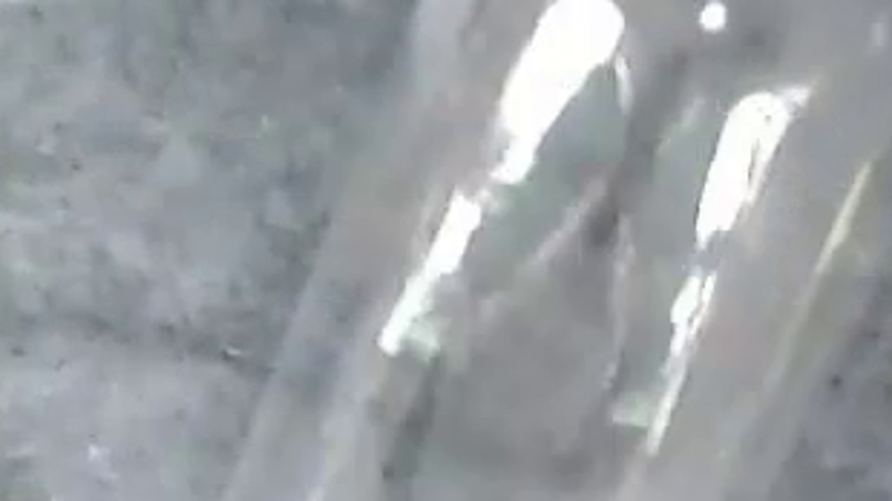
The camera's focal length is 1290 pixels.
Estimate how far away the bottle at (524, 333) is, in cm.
13.3
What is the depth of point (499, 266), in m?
0.13
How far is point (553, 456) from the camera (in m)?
0.13
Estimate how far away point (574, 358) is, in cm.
12.7
